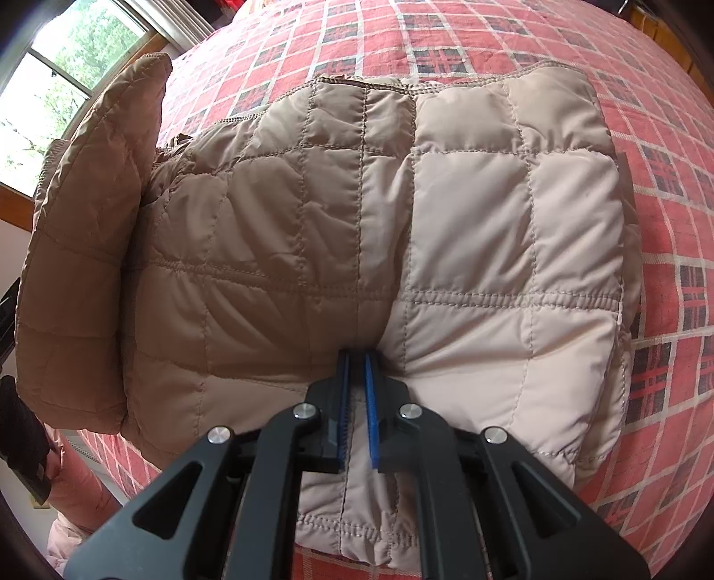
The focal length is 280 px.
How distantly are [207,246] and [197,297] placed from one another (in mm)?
28

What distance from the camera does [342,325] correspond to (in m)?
0.124

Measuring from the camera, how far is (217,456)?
56 mm

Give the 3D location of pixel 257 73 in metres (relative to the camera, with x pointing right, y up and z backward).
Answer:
(-0.115, 0.248, -0.216)

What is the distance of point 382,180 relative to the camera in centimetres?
12.2

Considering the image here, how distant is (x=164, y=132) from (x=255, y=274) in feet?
1.126

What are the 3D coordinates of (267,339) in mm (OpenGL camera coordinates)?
(-46, -23, -128)

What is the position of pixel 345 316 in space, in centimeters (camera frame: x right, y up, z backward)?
(-0.6, -1.1, -12.3)

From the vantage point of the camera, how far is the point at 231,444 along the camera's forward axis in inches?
2.40

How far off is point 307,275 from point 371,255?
3.0 cm

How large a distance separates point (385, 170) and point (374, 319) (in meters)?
0.072

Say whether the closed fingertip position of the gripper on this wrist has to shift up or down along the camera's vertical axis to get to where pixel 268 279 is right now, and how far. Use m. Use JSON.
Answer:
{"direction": "up", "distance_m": 0.043}

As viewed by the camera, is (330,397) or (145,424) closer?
(330,397)

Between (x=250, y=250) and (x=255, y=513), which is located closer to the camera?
(x=255, y=513)

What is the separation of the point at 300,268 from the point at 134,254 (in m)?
0.124

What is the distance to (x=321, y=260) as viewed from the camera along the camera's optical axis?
0.122 metres

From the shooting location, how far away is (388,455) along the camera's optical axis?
2.64 inches

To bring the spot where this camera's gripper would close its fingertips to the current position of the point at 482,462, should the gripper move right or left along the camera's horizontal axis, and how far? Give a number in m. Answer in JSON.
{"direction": "right", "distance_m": 0.034}

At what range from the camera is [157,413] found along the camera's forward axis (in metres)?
0.125

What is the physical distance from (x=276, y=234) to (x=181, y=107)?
1.174 ft

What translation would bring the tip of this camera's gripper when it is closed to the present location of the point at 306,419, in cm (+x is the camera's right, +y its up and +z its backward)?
(-1.7, -0.1, 5.6)

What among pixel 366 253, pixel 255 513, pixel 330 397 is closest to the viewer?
pixel 255 513

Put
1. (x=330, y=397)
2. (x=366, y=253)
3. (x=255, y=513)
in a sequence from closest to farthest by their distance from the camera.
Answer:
1. (x=255, y=513)
2. (x=330, y=397)
3. (x=366, y=253)

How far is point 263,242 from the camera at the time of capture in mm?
125

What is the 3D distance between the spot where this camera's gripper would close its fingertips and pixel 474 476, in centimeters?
7.8

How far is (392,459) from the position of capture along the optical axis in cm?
6.6

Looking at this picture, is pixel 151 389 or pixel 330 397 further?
pixel 151 389
